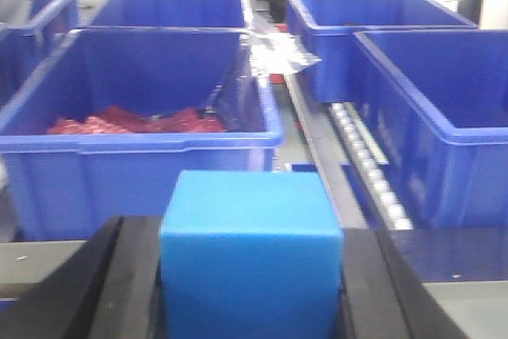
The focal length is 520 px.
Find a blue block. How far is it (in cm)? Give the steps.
Pixel: (249, 272)
Edges: (162, 278), (340, 278)
Span in the image = 340 - 162 = 178 px
Physical span ≈ 3.3 cm
Distance = focal length · physical span / span in the image = 520 · 3.3 / 178 = 9.6 cm
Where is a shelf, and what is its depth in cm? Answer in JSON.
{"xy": [364, 161], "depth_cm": 90.6}
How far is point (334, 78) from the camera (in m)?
1.077
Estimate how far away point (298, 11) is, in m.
1.190
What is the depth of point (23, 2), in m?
1.197
